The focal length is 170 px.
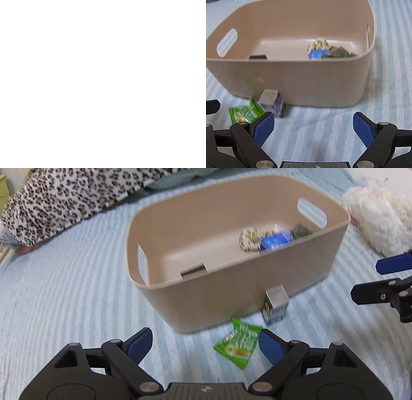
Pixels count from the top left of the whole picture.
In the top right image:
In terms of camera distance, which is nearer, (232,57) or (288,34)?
(232,57)

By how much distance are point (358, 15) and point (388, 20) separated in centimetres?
14.3

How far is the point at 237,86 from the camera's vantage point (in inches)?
10.90

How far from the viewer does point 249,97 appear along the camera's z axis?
0.300 metres

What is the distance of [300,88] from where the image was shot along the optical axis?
23.5 cm

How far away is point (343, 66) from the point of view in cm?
18.9

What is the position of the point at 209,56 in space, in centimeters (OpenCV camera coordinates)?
(-18.9, -4.9, 27.9)

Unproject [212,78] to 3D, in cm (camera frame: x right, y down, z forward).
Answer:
(-23.2, -1.1, 36.6)

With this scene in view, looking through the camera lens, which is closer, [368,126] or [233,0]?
[368,126]

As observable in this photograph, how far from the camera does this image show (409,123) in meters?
0.226

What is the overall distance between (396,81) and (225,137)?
0.923 feet

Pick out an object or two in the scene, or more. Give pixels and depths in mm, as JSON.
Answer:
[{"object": "blue packet", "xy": [315, 53], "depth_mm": 303}, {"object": "green snack packet", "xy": [246, 112], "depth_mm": 280}, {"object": "small upright box", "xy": [272, 102], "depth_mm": 243}, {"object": "dark green packet", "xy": [337, 53], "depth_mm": 259}, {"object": "beige plastic bin", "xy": [293, 80], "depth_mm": 220}]

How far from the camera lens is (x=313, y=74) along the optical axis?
0.205 m

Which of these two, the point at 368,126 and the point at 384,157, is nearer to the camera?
the point at 384,157

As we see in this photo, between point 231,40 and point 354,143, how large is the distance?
1.377 feet

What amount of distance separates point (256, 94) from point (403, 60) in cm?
28.9

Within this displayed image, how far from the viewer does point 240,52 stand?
38.0 cm

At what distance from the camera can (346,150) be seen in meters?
0.226
